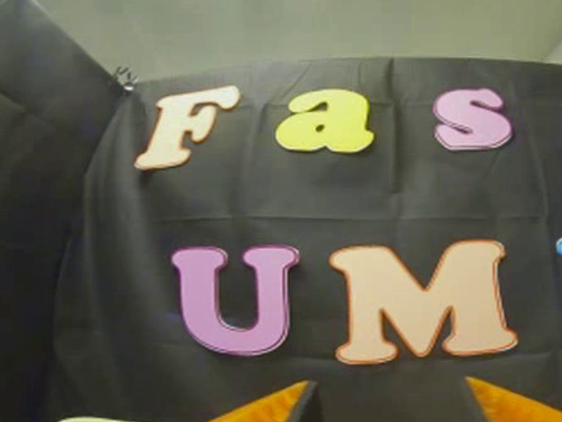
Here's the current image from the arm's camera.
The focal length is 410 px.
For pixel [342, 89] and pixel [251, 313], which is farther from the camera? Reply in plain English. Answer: My answer is pixel [342, 89].
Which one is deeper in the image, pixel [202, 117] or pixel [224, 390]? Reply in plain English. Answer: The more distant is pixel [202, 117].
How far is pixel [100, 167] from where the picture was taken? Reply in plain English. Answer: Around 105.1 centimetres.
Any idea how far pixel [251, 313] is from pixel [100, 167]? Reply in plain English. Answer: 66.0 centimetres
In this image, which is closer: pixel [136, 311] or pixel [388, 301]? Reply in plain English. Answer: That would be pixel [388, 301].
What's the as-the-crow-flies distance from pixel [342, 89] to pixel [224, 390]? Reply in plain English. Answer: It's about 88.6 centimetres.
